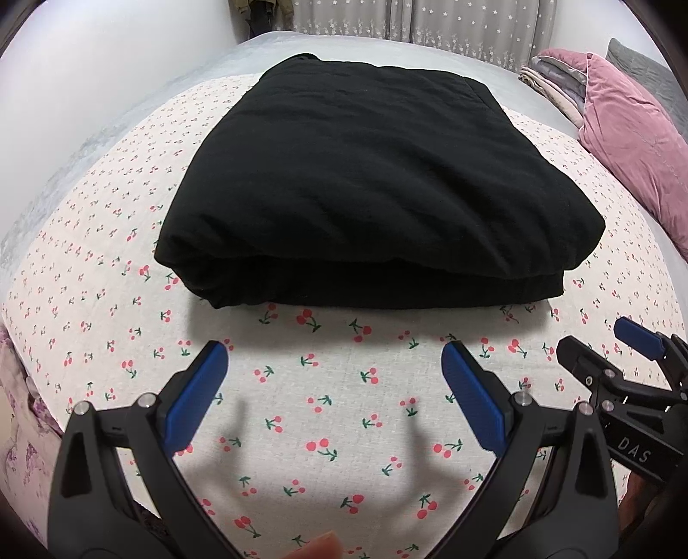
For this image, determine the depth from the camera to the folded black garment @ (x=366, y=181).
Its depth is about 11.2 cm.
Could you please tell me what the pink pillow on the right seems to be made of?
It seems to be made of soft fabric.
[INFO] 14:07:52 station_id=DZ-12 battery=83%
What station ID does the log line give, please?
DZ-12
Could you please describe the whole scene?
A folded black cloth item lies on a white sheet printed with small red cherries, on what looks like a bed. Pillows and folded fabric are at the right, with a patterned grey curtain at the back. Dark gripper fingers with blue pads reach in from the bottom and right.
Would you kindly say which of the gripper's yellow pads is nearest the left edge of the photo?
The pads are blue, not yellow.
